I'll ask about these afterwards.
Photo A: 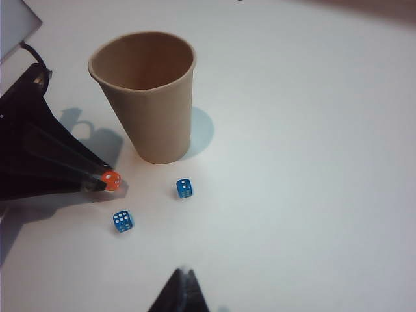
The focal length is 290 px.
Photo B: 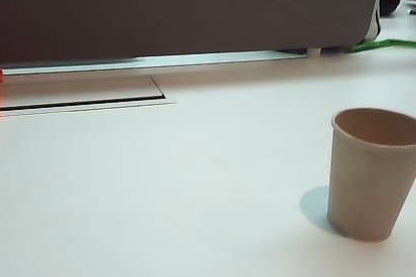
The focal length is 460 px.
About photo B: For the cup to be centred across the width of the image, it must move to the left.
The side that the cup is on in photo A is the left.
